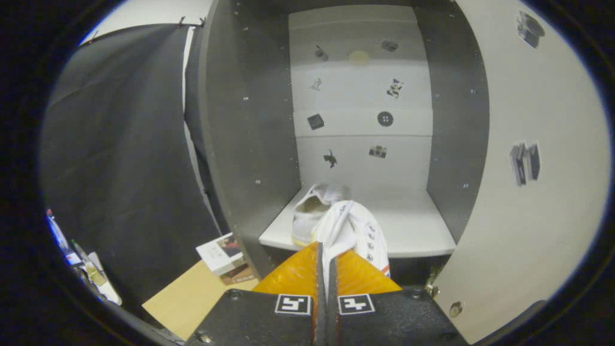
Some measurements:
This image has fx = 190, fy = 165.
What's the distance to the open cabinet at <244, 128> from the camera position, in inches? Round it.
12 in or so.
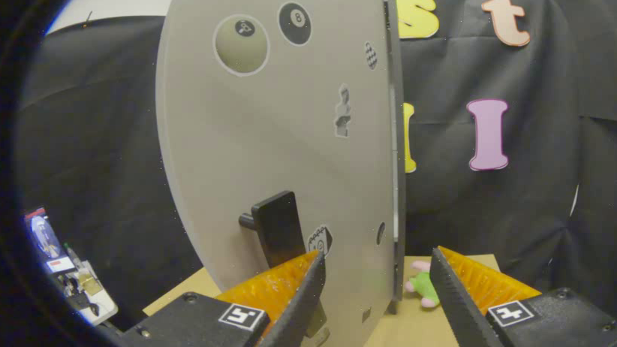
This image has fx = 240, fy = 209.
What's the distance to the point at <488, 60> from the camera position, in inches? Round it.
24 in or so.
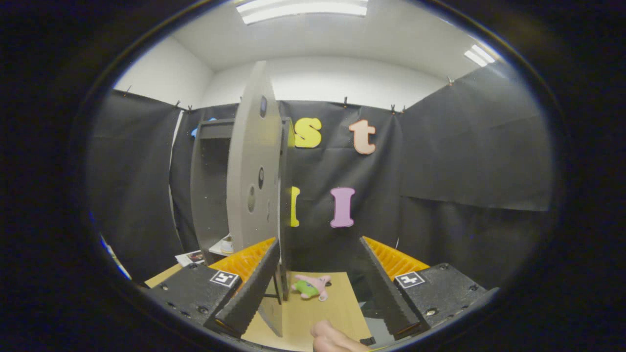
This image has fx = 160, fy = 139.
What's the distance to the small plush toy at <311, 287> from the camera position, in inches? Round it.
27 in or so.
